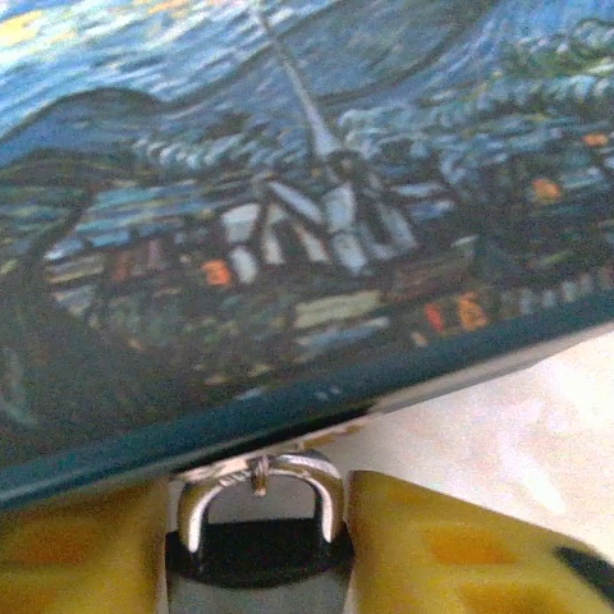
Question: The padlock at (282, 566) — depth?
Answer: roughly 3.1 inches

